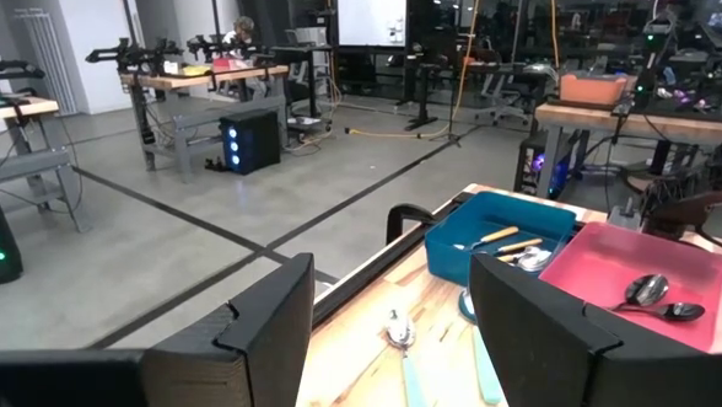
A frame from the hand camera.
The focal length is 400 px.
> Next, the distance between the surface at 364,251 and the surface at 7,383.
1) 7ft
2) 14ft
1
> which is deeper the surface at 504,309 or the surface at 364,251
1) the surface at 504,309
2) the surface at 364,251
2
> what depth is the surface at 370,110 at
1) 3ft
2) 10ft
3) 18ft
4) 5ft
3
